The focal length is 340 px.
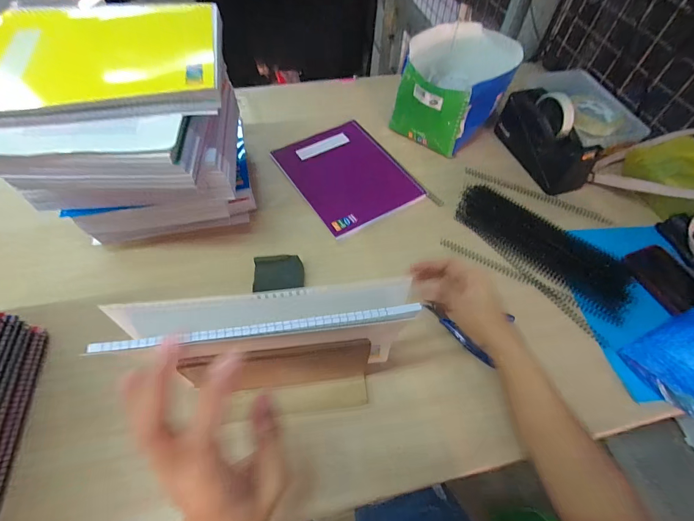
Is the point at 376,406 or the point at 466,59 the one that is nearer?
the point at 376,406

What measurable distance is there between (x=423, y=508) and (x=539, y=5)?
47.19 inches

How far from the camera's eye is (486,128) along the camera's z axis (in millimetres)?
804

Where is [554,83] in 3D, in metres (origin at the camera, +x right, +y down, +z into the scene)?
(0.499, -0.426, 0.816)

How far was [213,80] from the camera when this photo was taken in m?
0.386

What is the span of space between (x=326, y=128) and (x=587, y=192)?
0.576m

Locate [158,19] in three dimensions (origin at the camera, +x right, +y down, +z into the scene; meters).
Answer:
(-0.261, -0.332, 0.468)

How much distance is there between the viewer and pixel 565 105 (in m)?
0.651

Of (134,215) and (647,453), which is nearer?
(134,215)

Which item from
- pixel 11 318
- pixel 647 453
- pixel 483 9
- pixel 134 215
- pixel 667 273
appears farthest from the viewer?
pixel 483 9

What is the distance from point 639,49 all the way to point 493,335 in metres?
0.816

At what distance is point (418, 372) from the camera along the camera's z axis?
1.504 feet

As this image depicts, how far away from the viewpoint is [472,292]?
418 mm

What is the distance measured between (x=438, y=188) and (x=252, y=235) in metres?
0.371

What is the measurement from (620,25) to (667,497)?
3.622ft

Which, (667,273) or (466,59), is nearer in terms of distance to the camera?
(667,273)

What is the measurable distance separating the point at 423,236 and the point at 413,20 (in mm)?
1715

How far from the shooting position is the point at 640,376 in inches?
18.52

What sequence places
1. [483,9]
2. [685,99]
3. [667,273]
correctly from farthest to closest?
1. [483,9]
2. [685,99]
3. [667,273]

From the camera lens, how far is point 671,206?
631 mm

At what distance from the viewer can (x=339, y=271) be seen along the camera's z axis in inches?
21.40

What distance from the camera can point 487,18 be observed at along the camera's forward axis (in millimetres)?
1150

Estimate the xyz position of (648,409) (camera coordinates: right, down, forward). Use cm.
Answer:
(40.2, 19.9, 45.2)
